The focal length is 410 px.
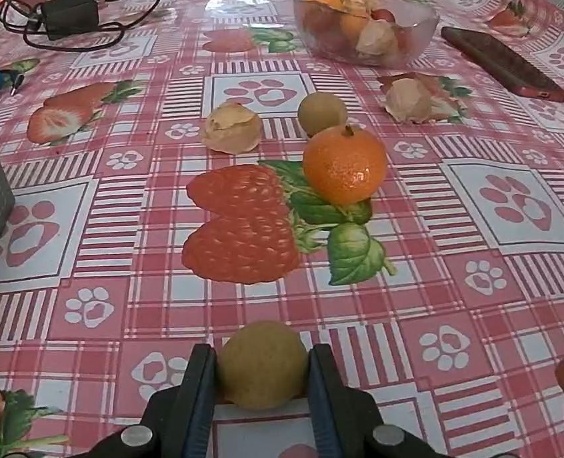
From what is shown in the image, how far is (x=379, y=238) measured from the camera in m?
0.169

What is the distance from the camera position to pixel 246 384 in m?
0.103

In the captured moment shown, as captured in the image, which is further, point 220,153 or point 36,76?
point 36,76

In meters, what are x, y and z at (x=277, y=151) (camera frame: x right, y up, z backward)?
(-0.002, 0.041, -0.213)

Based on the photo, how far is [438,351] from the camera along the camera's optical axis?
130 millimetres

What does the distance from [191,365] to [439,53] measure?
1.244ft

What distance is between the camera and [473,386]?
120mm

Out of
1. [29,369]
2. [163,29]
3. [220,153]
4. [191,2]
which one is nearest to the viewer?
[29,369]

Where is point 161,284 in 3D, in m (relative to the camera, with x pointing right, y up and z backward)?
(-0.045, -0.020, -0.147)

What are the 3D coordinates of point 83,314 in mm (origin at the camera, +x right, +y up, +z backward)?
(-72, -31, -135)

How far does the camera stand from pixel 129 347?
0.416 ft

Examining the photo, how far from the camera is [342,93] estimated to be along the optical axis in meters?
0.269

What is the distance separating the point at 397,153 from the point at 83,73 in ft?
0.846

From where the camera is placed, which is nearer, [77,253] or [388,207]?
[77,253]

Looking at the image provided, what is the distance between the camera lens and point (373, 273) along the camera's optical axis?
155mm

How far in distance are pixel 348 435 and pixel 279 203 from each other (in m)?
0.121

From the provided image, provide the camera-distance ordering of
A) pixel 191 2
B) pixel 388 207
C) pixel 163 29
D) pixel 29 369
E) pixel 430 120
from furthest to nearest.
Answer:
pixel 191 2 > pixel 163 29 > pixel 430 120 > pixel 388 207 > pixel 29 369

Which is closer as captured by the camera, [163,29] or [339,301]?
[339,301]

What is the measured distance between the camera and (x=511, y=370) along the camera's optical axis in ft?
0.404

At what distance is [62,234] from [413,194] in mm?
164

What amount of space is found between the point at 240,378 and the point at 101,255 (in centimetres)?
8.7

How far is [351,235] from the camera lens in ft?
0.557
